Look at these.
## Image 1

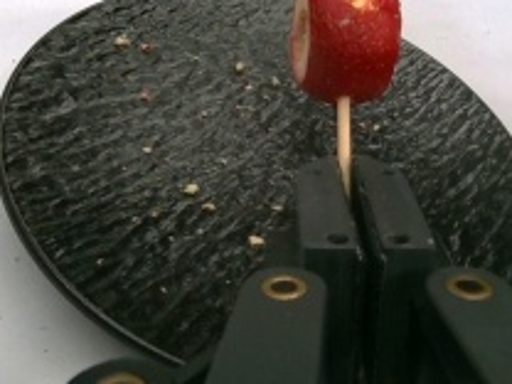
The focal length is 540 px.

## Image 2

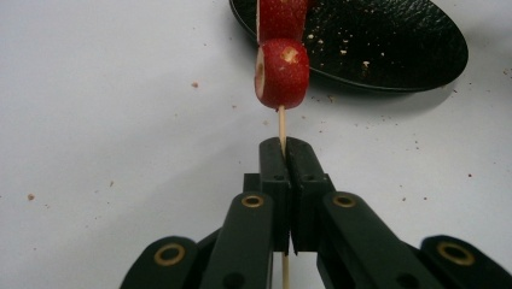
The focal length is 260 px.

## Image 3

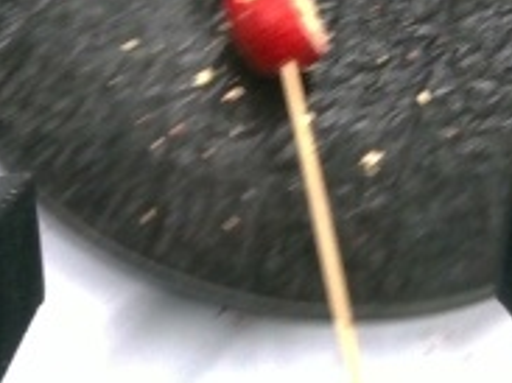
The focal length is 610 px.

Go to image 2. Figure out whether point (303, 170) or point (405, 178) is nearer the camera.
Point (303, 170)
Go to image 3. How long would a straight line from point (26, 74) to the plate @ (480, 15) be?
~134 mm
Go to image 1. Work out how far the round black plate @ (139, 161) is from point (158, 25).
~78 mm
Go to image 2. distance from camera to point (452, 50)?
~217 mm
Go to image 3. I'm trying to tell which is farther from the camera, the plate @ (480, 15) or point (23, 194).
The plate @ (480, 15)
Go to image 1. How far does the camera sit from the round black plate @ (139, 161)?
~192 mm
